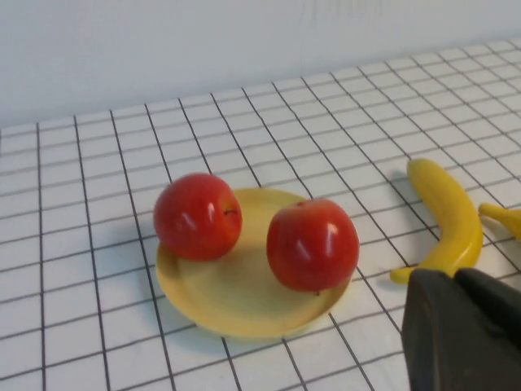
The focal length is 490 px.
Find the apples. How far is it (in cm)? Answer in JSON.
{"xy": [197, 215], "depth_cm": 42.4}
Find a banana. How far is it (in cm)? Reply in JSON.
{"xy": [445, 221], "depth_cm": 46.6}
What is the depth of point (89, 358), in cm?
40.5
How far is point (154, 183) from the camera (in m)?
0.57
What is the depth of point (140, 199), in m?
0.55
